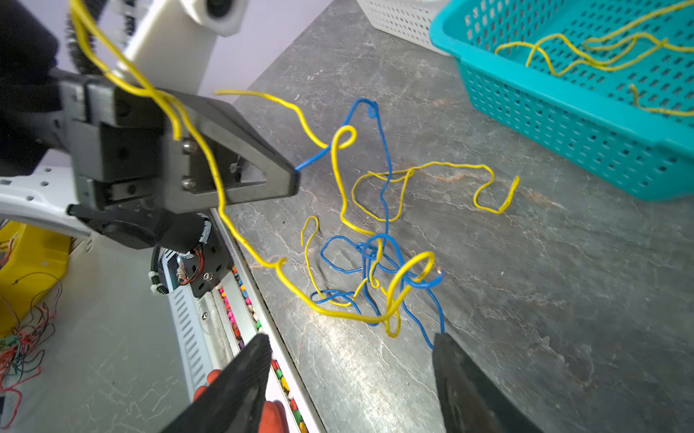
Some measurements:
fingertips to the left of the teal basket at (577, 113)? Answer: Yes
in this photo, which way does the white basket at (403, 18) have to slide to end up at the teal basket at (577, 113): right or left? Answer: Right
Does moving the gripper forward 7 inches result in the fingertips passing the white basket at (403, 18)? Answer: No
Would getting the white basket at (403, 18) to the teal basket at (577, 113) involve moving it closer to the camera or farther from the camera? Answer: Closer
